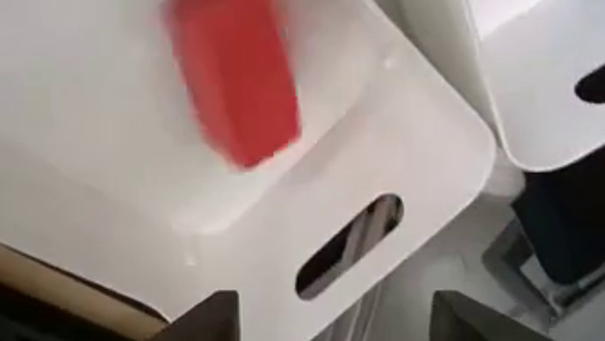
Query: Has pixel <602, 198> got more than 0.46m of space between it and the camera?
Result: yes
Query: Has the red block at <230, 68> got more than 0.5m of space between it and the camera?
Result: no
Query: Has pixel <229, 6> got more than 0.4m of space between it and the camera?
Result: no
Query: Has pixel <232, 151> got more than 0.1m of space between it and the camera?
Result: yes
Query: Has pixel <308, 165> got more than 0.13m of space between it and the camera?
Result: yes
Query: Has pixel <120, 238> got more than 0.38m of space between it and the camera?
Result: no
